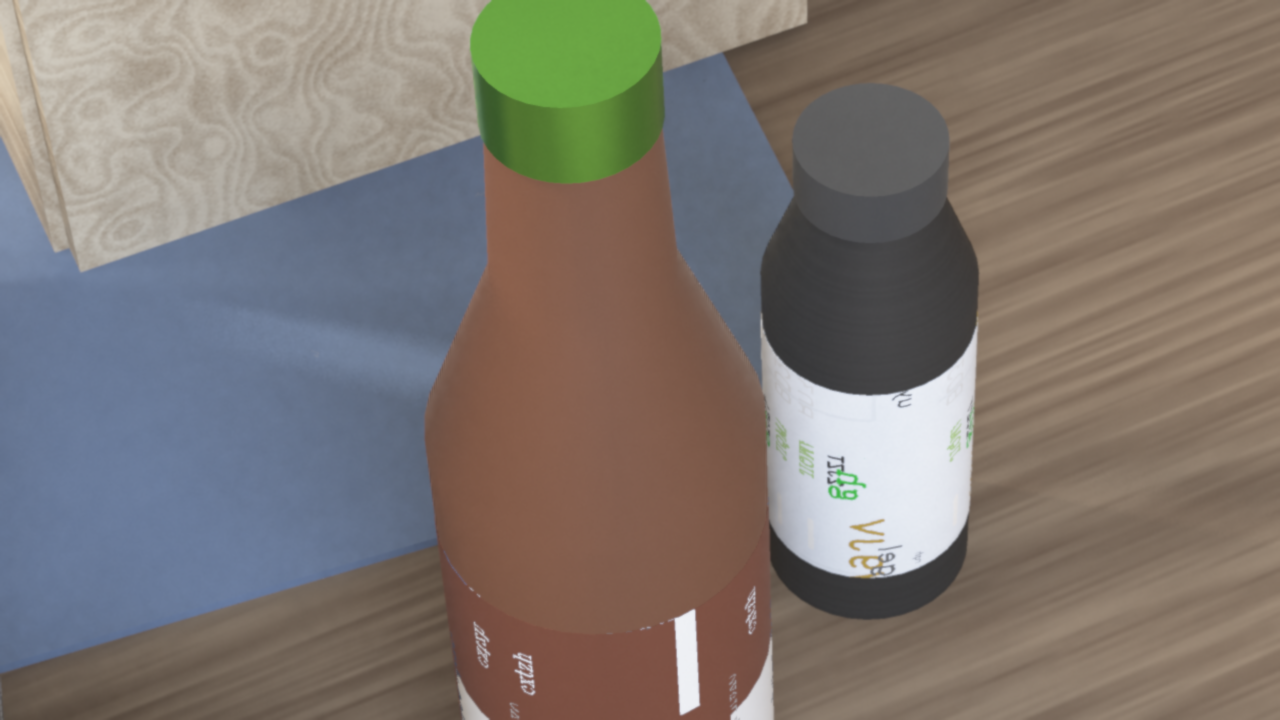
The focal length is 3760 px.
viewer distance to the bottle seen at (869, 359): 73.3 cm.
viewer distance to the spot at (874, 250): 72.0 cm.
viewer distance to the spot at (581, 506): 63.4 cm.
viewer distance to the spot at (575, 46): 58.6 cm.
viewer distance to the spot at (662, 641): 66.1 cm.
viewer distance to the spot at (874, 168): 71.2 cm.
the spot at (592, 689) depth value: 66.8 cm.
